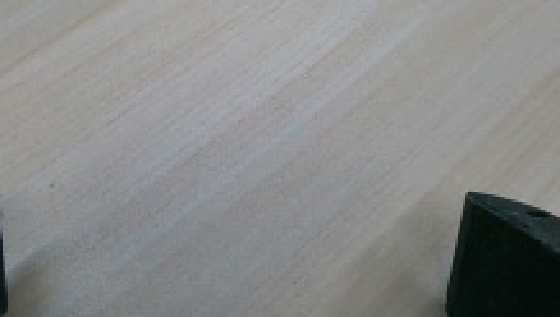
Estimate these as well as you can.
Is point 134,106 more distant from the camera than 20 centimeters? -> nope
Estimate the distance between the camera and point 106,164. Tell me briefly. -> Approximately 11.4 centimeters.
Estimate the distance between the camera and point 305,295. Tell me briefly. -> About 10.8 centimeters.
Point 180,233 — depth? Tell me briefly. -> Depth: 11.0 centimeters.
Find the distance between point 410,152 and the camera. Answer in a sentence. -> It's roughly 12.8 centimeters from the lens.
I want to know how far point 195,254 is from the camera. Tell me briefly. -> 10.8 centimeters.
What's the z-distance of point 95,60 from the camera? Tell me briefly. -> Close to 12.8 centimeters.
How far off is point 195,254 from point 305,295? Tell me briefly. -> Best guess: 2.3 centimeters.
